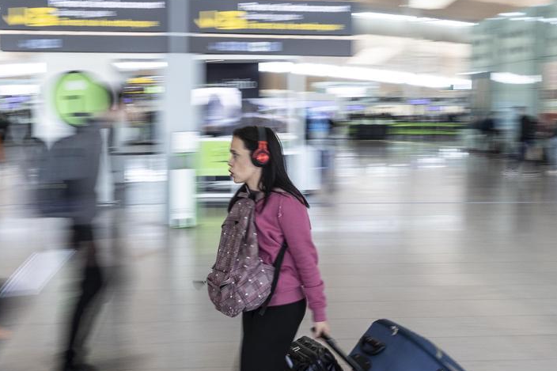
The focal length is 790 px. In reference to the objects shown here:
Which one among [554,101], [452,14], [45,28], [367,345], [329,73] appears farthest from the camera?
[329,73]

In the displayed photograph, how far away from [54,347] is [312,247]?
101 inches

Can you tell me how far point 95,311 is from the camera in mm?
4576

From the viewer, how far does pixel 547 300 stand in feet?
21.8

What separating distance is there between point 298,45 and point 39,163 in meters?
6.20

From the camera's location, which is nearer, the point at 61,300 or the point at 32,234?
the point at 61,300

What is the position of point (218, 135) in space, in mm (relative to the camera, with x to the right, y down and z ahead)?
(-945, -785, 12448)

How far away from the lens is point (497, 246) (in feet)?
30.2

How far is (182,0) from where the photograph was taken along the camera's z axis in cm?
993

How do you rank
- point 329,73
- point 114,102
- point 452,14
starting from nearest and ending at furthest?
point 114,102
point 452,14
point 329,73

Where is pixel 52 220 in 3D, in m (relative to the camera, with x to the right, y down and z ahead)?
(-3.20, 0.49, 11.03)

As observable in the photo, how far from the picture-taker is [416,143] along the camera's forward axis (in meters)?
39.0

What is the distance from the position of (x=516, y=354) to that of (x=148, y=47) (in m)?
6.20

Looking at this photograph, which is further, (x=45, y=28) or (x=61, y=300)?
(x=45, y=28)

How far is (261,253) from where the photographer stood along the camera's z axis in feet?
10.7

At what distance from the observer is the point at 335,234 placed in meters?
10.1

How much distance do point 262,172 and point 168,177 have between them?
711 cm

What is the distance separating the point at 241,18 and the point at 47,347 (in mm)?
5844

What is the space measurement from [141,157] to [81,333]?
19392mm

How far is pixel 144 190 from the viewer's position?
50.2ft

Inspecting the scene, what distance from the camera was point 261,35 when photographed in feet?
32.9

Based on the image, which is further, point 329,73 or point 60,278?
point 329,73

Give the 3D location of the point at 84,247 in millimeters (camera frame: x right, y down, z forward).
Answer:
(-1113, 358, 4465)
